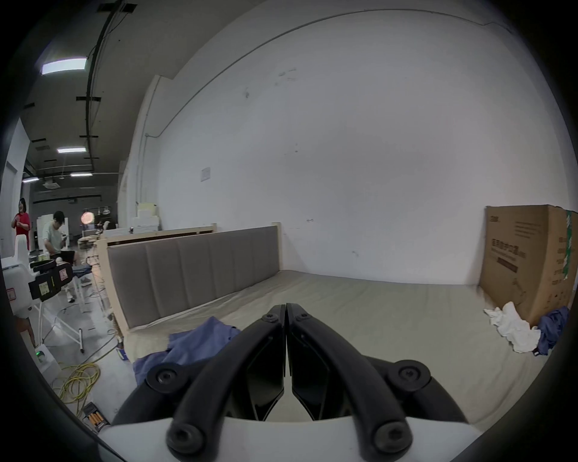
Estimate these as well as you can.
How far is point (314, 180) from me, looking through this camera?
1.17 meters

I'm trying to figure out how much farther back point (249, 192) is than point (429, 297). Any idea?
0.86 meters

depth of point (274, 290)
0.95 meters

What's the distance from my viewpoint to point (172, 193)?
2.58 meters

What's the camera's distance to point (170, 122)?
2.77 meters

